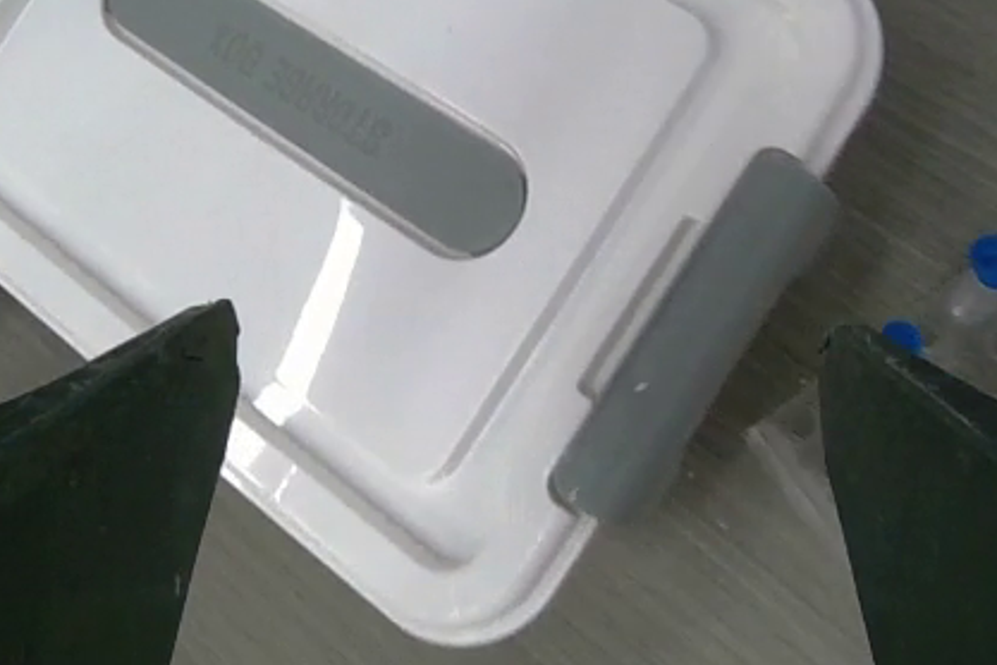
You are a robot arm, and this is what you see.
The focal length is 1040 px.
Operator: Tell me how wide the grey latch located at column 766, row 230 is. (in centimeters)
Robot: 2.4 cm
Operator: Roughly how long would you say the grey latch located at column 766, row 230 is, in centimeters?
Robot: 10.5 cm
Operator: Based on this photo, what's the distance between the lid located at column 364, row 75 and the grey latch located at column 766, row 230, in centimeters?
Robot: 12.7 cm
